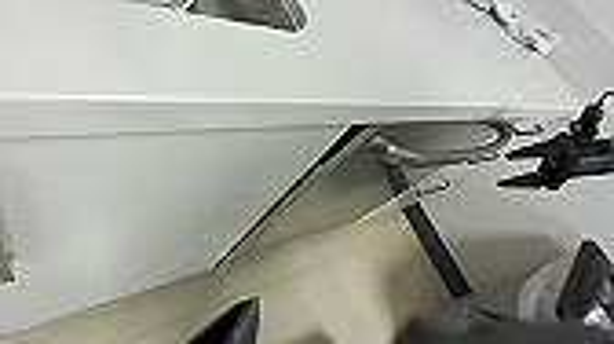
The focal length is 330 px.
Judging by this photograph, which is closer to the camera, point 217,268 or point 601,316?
point 601,316

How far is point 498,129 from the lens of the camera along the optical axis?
0.840 metres

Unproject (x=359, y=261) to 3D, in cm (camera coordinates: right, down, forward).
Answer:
(23.0, 38.9, 143.4)

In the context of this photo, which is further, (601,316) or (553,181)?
(601,316)

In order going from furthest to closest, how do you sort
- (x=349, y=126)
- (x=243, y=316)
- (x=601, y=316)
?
(x=601, y=316) → (x=349, y=126) → (x=243, y=316)

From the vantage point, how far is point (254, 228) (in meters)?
0.785

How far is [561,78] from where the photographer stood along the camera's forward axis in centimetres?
116.2

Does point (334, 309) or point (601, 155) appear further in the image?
point (334, 309)

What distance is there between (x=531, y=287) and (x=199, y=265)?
0.989 m

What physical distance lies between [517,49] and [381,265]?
97.7cm

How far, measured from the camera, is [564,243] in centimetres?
125.8

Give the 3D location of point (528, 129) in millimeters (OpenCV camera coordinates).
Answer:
(703, -133, 1053)

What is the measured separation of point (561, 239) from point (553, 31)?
772 mm

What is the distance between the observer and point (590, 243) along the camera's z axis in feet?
3.472

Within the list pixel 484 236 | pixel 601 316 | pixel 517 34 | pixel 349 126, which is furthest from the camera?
pixel 484 236

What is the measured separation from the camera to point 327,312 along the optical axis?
4.003 ft

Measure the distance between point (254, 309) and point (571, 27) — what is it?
1.477 m

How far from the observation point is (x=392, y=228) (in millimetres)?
1661

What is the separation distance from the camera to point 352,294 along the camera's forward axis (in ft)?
4.348

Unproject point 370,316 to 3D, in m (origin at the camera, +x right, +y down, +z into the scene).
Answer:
(0.254, 0.574, 1.313)

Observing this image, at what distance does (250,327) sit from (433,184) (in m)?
1.244

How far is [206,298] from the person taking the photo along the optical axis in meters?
1.026

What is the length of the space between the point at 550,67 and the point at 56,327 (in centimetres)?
168.0
